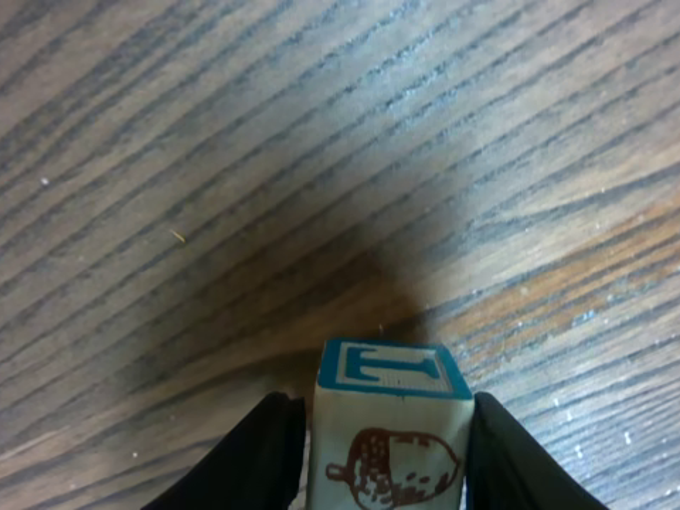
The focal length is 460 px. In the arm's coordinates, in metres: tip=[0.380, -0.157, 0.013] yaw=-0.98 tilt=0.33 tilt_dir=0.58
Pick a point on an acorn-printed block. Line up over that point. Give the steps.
Acorn-printed block: at (393, 398)
Spot straight below the gripper: (363, 418)
Offset right in the image ≈ 0.005 m
Offset up in the image ≈ 0.011 m
Image right, in the arm's axes = (cos(yaw), sin(yaw)) = (cos(-0.98), sin(-0.98)) = (0.557, -0.830)
Image up, in the arm's axes = (-sin(yaw), cos(yaw)) = (0.830, 0.557)
Move = offset right × image right + offset up × image up = 0.005 × (0.557, -0.830) + 0.011 × (0.830, 0.557) = (0.012, 0.002) m
Goal = tip + move = (0.380, -0.157) + (0.012, 0.002) = (0.392, -0.155) m
Length of the move = √(0.012² + 0.002²) = 0.012 m
Lined up to begin with (within 0.02 m)? 0.012 < 0.02, so yes
